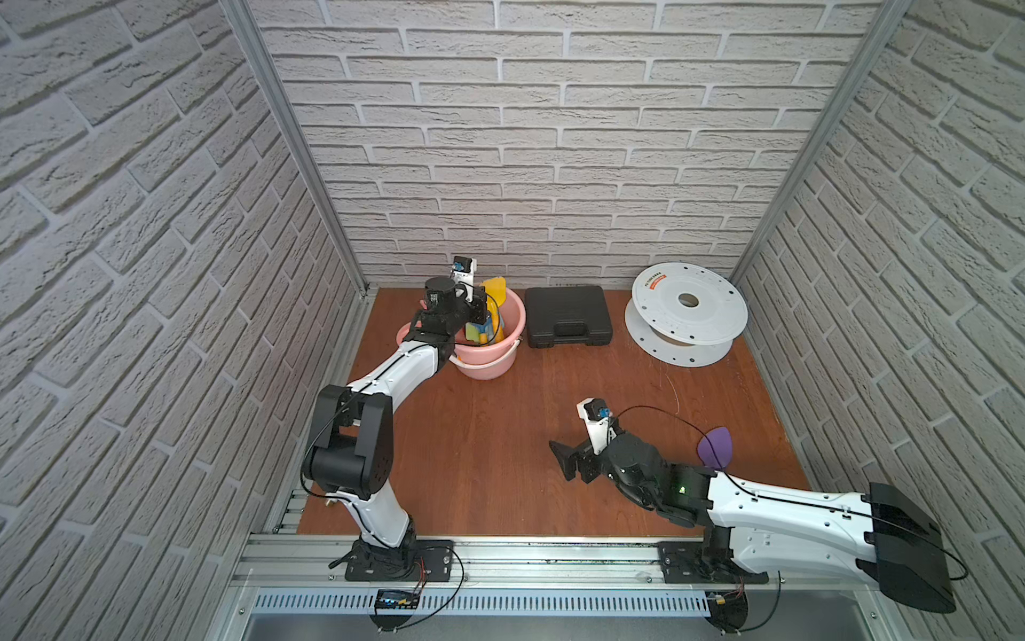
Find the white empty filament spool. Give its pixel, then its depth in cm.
(688, 315), 103.8 cm
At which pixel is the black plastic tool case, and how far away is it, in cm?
(573, 313), 110.2 cm
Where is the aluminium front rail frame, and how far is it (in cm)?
(675, 591), 72.8 cm
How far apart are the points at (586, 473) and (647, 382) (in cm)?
41.2
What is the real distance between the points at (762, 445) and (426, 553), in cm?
78.5
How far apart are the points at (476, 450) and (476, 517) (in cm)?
14.7
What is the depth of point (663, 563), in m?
0.75
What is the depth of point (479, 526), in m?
0.80
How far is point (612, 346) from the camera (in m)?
1.09
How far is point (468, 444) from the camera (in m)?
0.91
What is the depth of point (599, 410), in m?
0.66
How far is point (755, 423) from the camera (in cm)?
95.0
